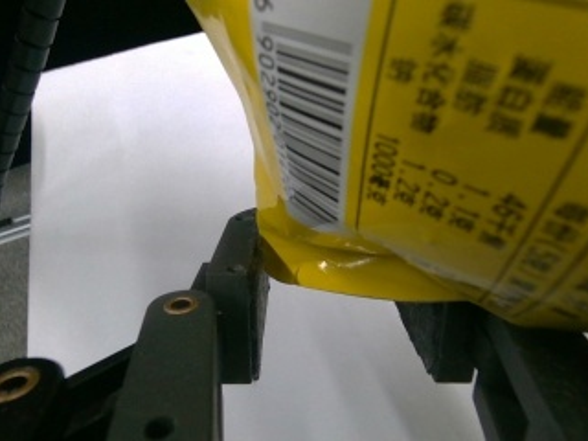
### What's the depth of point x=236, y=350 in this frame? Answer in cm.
7.8 cm

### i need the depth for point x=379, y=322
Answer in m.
0.171 m

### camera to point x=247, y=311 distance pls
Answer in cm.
7.7 cm

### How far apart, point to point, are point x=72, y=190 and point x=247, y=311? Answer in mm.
213 mm

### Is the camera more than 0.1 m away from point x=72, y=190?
yes

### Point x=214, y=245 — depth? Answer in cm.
20.7 cm

